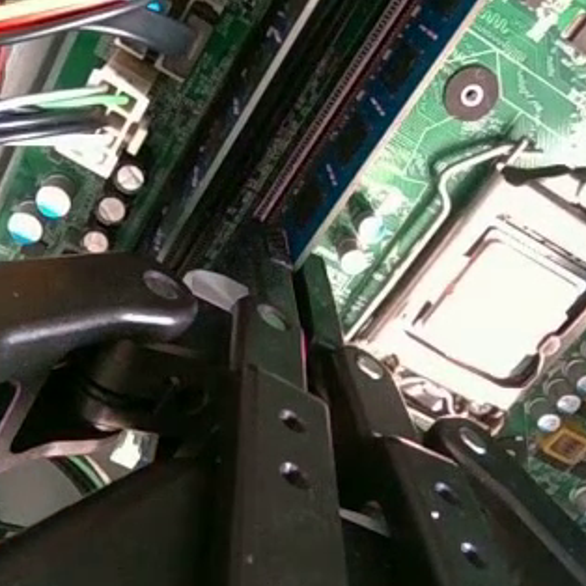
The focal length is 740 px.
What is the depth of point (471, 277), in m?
0.18
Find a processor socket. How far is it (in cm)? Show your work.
Location: (527, 271)
Opposite edges: (423, 375), (581, 211)
Apparent span = √((581 − 423)² + (375 − 211)²) = 228 px
Real span ≈ 5.5 cm
Depth = focal length × real span ÷ apparent span = 740 × 5.5 ÷ 228 = 17.9 cm
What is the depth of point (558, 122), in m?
0.16
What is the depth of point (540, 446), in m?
0.21
